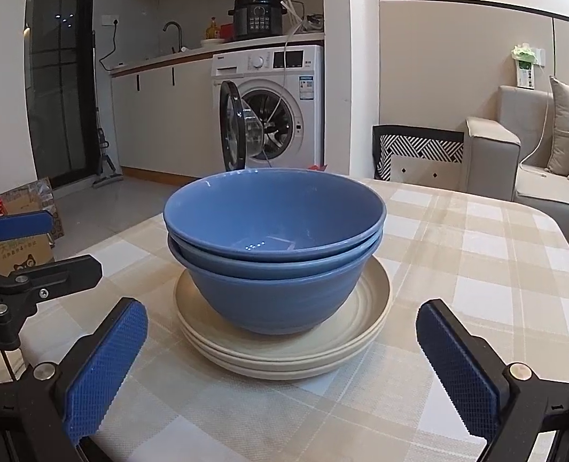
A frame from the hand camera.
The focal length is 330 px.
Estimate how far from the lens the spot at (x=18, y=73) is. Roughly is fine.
About 1.1m.
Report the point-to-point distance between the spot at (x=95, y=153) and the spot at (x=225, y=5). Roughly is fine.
About 1.5m.
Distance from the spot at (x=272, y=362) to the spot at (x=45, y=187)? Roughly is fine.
About 1.7m.
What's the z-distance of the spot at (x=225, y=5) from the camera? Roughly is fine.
About 2.0m.
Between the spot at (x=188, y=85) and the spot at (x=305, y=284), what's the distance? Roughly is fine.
About 2.0m.
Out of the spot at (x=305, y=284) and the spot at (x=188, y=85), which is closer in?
The spot at (x=305, y=284).
